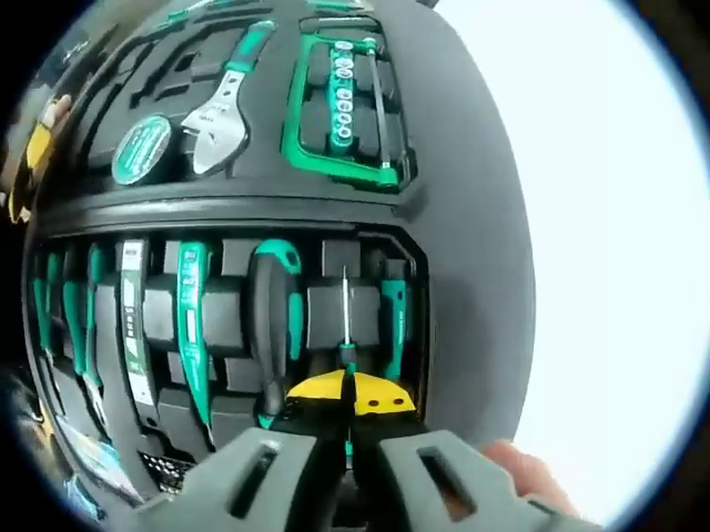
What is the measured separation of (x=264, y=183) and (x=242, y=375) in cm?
10.9

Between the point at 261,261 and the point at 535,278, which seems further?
the point at 535,278

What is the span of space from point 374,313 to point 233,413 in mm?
102

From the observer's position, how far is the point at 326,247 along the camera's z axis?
13.4 centimetres

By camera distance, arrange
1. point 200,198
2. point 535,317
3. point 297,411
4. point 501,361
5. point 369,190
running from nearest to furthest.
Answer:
1. point 297,411
2. point 200,198
3. point 369,190
4. point 501,361
5. point 535,317

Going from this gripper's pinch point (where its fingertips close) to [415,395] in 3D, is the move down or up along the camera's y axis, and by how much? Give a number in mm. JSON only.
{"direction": "down", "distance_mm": 27}

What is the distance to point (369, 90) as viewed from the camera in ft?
0.477

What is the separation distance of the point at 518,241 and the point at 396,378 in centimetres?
19.8

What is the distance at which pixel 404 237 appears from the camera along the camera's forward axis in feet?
0.437

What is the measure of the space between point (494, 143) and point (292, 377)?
1.024 feet

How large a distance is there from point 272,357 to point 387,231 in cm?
9.5

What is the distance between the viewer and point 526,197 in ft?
0.763

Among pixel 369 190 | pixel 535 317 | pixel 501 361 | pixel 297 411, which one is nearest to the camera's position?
pixel 297 411

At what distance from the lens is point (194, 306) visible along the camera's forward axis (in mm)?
102

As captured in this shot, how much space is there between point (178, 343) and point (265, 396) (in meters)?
0.057

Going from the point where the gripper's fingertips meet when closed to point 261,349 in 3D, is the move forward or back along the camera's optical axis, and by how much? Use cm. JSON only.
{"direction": "back", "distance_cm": 2.0}

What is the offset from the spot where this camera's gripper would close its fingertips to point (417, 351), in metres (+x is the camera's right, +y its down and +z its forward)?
(0.026, -0.004, 0.002)

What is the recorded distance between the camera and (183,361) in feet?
0.314

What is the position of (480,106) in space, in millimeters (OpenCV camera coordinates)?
(170, -215, 228)

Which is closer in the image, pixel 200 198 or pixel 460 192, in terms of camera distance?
pixel 200 198

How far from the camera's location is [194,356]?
98mm

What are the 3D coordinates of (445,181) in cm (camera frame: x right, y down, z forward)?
(7.8, -7.3, 18.3)

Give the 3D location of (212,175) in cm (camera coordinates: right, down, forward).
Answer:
(-8.0, -5.0, 10.6)

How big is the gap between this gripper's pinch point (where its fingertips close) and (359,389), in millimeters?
42

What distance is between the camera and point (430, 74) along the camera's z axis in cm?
20.5

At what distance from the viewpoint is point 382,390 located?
8.7 centimetres

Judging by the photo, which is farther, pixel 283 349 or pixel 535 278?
pixel 535 278
